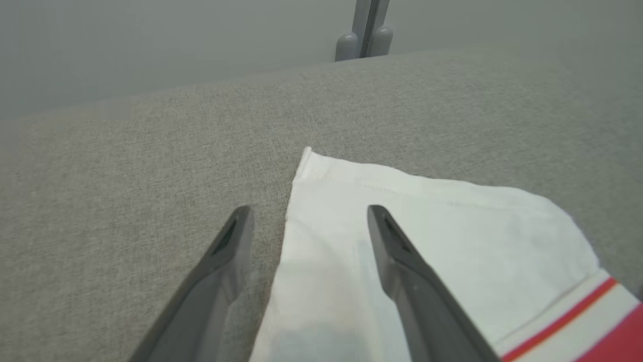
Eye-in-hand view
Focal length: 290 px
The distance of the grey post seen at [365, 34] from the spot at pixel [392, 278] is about 49.3 cm.
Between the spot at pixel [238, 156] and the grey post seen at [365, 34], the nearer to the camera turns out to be the spot at pixel [238, 156].
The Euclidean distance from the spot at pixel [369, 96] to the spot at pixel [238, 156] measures 10.4 cm.
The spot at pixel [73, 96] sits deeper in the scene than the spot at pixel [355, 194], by 24.5 cm.
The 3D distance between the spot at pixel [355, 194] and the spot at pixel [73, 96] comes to 47.3 cm.
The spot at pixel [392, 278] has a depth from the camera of 7.9 cm.
